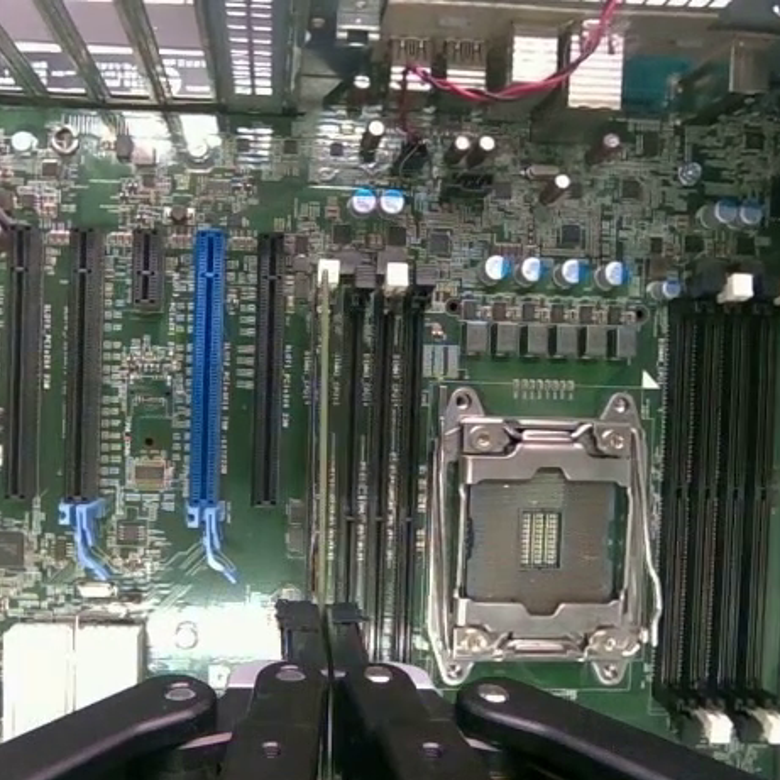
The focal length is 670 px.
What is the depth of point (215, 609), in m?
0.23
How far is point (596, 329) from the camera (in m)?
0.23
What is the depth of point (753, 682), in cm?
23.4
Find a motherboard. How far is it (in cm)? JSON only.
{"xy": [214, 373], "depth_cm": 21.9}
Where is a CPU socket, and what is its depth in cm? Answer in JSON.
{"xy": [540, 533], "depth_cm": 23.1}
